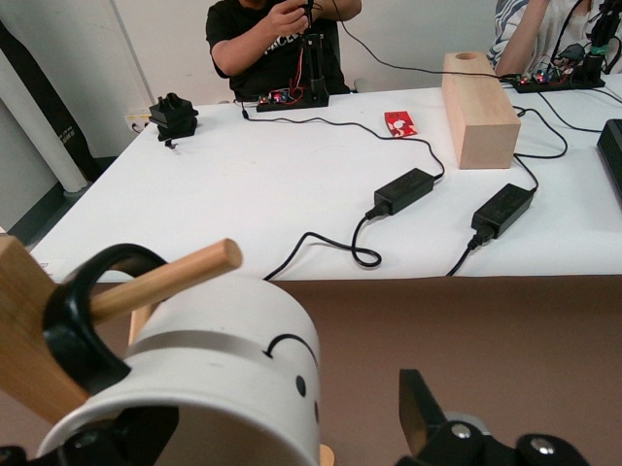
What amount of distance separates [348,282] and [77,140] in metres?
2.163

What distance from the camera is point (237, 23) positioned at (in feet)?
4.019

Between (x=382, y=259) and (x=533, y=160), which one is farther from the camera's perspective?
(x=533, y=160)

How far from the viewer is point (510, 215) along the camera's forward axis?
1.881 ft

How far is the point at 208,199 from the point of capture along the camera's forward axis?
0.732m

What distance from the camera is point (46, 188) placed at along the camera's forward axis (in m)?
1.949

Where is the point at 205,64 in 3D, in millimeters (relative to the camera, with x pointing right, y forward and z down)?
(-544, 1876, -867)

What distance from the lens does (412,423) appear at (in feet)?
0.423

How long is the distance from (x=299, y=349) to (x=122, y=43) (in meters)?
2.147

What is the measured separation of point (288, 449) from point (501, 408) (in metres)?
0.349

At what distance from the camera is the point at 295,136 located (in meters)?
0.889

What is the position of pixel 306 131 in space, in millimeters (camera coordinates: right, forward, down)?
(-18, 900, -253)

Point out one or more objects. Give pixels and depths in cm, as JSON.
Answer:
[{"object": "cup", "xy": [210, 373], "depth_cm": 12.4}]

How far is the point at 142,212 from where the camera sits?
2.373 feet

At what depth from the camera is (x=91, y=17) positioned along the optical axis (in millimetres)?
1752

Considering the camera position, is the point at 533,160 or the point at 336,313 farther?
the point at 533,160

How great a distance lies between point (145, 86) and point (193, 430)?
7.060ft

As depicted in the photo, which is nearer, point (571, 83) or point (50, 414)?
point (50, 414)
